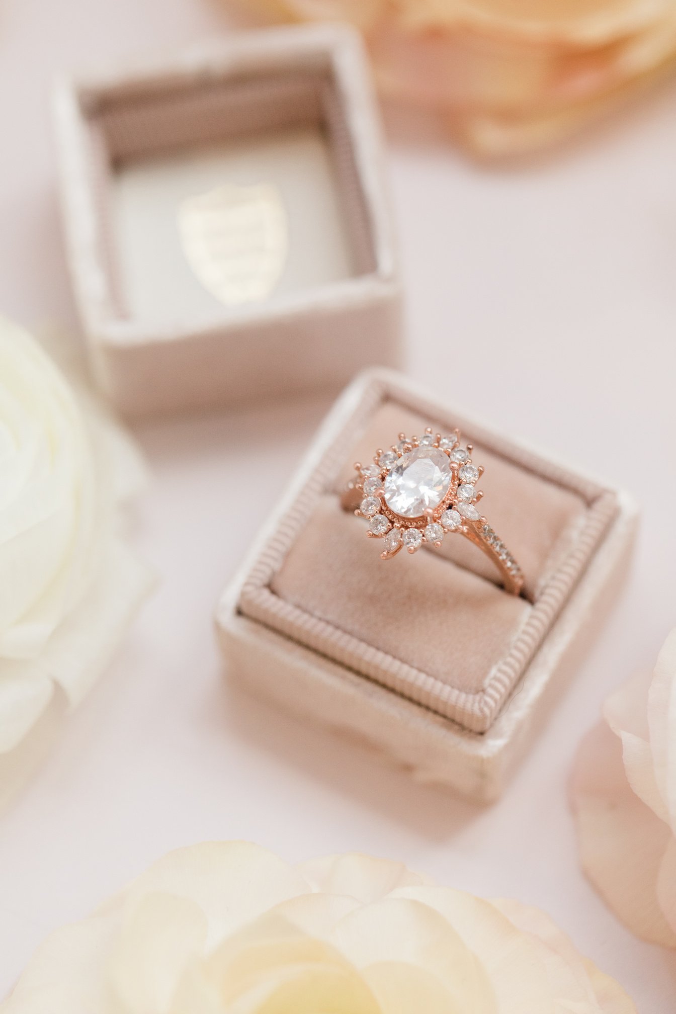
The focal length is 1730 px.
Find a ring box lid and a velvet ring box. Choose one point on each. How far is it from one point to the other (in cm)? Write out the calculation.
Ring box lid: at (252, 138), depth ≈ 25.5 cm
Velvet ring box: at (430, 602), depth ≈ 21.5 cm
Offset across the image ≈ 7.0 cm
Depth offset = 25.5 - 21.5 = 4.0 cm
Straight-line distance = sqrt(offset across the image^2 + depth offset^2) = sqrt(7.0^2 + 4.0^2) = 8.1 cm
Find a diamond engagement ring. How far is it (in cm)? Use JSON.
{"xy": [427, 500], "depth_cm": 20.8}
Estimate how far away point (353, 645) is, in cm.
21.2
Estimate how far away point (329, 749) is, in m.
0.23
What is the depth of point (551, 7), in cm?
24.4
